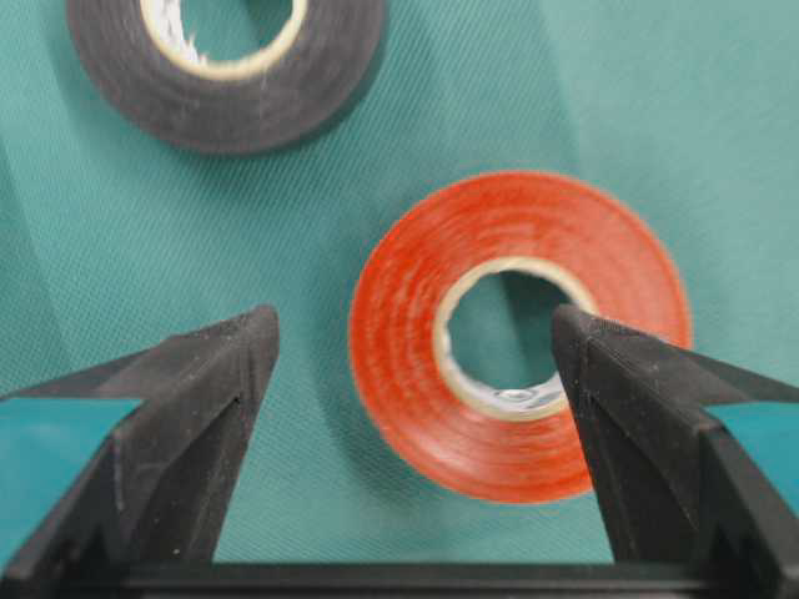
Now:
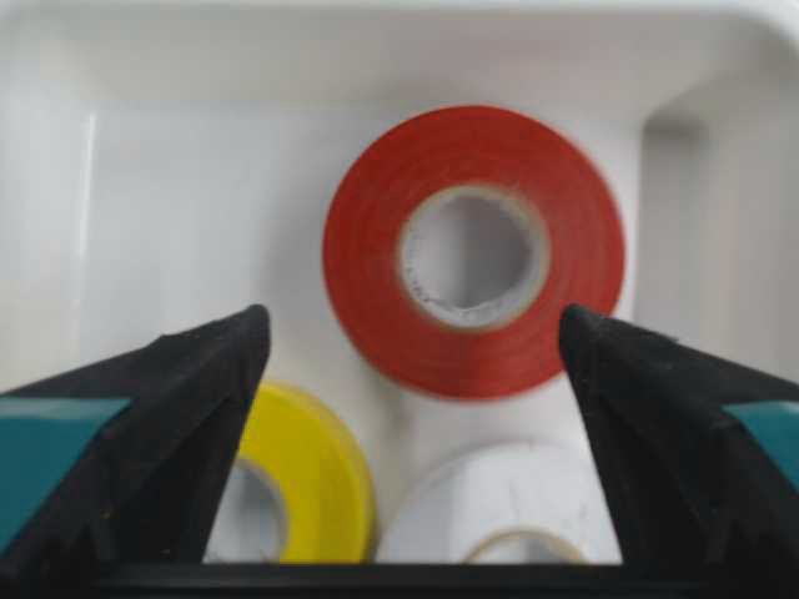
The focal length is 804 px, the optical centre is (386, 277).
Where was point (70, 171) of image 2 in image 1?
out of view
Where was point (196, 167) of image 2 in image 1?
out of view
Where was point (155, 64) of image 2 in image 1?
out of view
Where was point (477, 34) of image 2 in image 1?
out of view
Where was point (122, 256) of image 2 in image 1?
out of view
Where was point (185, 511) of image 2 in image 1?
on the gripper
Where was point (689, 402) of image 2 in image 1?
on the gripper
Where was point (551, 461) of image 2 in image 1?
out of view
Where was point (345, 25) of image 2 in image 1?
out of view
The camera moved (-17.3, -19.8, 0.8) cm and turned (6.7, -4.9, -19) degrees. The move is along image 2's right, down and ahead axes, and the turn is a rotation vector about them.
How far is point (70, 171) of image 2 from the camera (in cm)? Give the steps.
Match in image 1: out of view, so can't triangulate
Depth ≈ 23.9 cm
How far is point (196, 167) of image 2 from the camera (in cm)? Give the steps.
Match in image 1: out of view, so can't triangulate
Depth ≈ 23.5 cm
